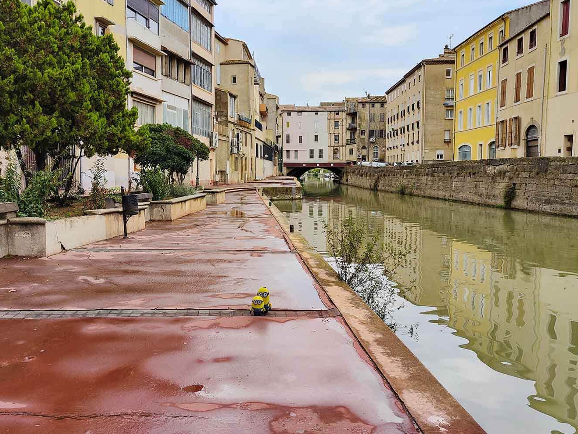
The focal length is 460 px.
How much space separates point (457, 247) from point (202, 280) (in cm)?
958

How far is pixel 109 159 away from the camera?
19.5 meters

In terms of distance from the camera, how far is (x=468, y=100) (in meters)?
40.1

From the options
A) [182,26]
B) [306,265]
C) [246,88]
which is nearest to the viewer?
[306,265]

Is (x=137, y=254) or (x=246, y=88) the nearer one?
(x=137, y=254)

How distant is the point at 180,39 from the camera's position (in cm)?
2819

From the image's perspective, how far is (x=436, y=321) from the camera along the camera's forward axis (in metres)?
7.08

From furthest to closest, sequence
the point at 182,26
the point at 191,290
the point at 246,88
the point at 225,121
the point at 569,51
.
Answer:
the point at 246,88, the point at 225,121, the point at 182,26, the point at 569,51, the point at 191,290

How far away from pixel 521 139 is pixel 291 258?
26892mm

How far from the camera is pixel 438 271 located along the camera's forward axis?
10.6 metres

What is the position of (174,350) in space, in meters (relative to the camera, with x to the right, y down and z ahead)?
(-0.95, 1.11, 3.84)

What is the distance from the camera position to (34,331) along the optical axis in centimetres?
419

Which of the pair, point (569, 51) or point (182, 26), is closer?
point (569, 51)

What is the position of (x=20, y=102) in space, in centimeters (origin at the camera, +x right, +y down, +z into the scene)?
(-544, -232, 909)

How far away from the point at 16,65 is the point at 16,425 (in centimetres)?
799

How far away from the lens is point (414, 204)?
29.7m

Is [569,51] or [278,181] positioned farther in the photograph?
[278,181]

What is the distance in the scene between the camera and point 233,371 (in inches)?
138

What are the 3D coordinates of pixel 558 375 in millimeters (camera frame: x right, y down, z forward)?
(2976, 1747, 5259)

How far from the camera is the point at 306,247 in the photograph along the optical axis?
9.40 metres

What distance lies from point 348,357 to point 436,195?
31196mm

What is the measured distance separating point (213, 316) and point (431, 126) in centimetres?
4994

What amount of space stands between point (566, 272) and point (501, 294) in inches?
113
